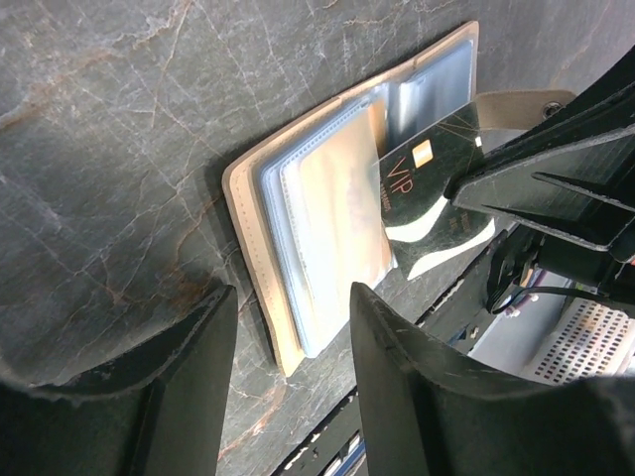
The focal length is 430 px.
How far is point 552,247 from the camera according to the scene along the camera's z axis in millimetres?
415

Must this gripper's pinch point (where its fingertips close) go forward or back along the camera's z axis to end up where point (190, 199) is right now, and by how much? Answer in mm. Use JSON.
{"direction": "back", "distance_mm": 24}

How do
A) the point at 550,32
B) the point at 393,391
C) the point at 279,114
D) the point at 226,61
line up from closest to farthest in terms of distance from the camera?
the point at 393,391 → the point at 226,61 → the point at 279,114 → the point at 550,32

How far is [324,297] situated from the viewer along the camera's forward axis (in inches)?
7.07

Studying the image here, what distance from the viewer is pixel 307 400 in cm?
22.1

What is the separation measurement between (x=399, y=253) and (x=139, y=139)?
0.142 meters

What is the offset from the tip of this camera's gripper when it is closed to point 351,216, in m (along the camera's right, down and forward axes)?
(0.023, -0.028, 0.027)

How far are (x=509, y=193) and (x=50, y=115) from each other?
185 millimetres

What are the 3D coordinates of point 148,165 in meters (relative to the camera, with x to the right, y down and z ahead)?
(-0.045, -0.019, 0.111)

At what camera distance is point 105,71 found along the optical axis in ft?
0.313

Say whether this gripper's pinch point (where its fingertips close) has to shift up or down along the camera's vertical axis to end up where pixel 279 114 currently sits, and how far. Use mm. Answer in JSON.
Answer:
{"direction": "up", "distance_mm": 59}

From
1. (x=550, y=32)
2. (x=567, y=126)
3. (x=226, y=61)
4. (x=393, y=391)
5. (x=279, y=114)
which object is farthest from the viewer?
(x=550, y=32)

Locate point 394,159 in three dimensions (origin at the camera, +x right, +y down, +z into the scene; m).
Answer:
(0.032, -0.033, 0.179)

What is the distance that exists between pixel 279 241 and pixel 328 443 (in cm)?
16.8

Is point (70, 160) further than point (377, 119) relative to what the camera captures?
No

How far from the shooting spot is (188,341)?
0.299 feet

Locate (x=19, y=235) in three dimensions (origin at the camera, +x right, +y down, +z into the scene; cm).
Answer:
(-6.8, -0.1, 9.4)

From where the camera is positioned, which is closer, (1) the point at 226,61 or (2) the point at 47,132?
(2) the point at 47,132

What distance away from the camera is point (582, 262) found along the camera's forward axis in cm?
39.4

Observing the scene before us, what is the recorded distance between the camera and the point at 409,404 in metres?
0.068

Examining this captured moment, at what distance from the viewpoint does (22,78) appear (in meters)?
0.084

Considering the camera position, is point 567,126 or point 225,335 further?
point 567,126

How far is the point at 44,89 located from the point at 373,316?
0.298ft

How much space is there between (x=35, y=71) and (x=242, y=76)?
5.4 cm

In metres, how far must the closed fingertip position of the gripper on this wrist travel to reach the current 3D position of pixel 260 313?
0.026

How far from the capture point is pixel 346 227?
176 mm
